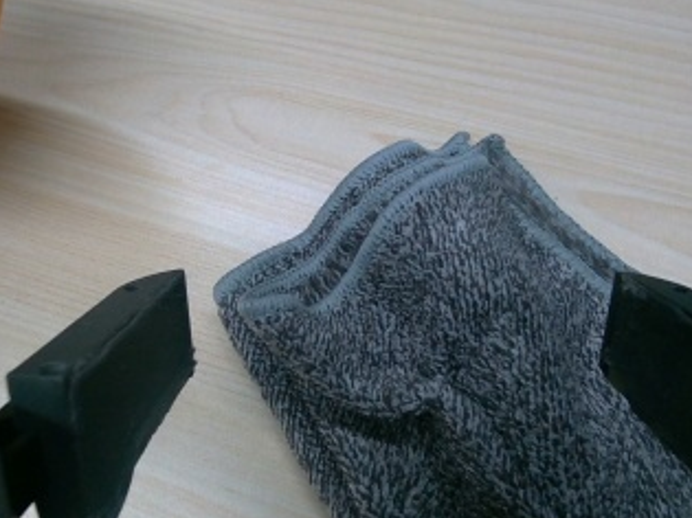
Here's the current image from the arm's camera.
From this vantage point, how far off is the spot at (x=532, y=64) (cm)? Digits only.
22.2
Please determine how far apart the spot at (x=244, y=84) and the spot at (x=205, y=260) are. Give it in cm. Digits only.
9.2
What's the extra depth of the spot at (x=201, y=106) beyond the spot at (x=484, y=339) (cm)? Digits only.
9.1
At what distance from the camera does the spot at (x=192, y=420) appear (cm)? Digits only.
15.5
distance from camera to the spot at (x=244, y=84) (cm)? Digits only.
22.4
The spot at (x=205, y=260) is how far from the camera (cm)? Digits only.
18.2
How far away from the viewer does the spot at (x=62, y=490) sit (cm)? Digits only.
6.2
